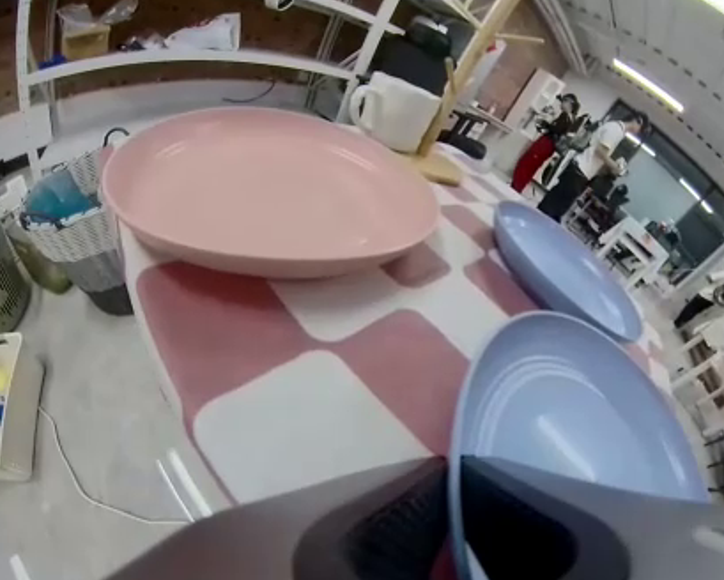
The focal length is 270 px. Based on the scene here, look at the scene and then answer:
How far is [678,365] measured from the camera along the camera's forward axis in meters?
1.608

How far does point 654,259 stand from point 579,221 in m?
2.156

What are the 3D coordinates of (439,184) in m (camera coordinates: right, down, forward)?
(0.103, -0.153, 0.361)

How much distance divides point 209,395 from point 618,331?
394 mm

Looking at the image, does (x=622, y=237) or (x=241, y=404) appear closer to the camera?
(x=241, y=404)

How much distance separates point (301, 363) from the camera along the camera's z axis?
4.81 inches

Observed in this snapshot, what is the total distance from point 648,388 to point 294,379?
0.240 meters

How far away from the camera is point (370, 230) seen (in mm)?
206

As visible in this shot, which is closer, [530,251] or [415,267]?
[415,267]

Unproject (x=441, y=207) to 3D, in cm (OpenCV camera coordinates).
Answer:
(9.0, -10.0, 30.4)

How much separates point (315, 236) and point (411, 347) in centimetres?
9.7

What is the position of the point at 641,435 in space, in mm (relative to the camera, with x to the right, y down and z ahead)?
(195, 103, 102)

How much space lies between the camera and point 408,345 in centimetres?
14.4

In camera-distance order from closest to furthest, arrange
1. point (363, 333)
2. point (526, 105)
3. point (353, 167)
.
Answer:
1. point (363, 333)
2. point (353, 167)
3. point (526, 105)

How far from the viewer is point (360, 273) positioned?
0.579 ft

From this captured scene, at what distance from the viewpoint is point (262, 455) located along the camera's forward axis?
90mm

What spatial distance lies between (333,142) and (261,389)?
0.267 meters

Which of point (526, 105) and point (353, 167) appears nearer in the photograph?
point (353, 167)

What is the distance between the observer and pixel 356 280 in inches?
6.72

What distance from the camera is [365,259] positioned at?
0.450 ft

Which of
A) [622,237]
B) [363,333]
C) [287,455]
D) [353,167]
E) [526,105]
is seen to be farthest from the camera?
[526,105]

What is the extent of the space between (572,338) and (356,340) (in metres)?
0.141

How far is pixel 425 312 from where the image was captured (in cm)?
16.8
